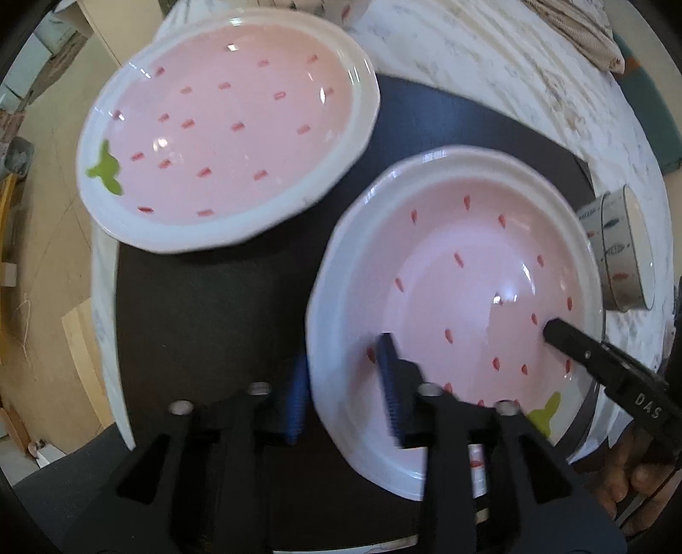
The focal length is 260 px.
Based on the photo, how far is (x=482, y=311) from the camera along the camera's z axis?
0.14 metres

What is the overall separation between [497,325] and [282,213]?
0.447 feet

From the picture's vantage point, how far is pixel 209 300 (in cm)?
13.2

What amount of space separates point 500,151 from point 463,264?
128 mm

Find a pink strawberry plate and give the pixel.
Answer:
(468, 277)

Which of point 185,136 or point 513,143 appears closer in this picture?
point 185,136

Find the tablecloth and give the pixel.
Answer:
(628, 342)

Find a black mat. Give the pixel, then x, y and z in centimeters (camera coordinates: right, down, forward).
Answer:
(204, 320), at (-7.7, 2.6, 13.1)

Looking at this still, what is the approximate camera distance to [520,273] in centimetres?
14.3

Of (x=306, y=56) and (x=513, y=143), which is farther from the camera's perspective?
(x=513, y=143)

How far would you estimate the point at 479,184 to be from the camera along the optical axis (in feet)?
0.42

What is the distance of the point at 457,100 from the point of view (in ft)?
0.58

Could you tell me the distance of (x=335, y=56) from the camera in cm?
13.1

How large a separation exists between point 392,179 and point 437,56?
0.647ft

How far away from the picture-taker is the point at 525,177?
12.5cm

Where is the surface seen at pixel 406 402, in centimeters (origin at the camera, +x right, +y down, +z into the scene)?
(1.9, 3.9, 7.2)

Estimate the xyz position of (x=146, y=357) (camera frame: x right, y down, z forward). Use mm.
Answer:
(-120, 51, 121)

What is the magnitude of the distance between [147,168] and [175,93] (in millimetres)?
65

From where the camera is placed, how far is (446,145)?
0.17m

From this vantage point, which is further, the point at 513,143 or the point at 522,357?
the point at 513,143
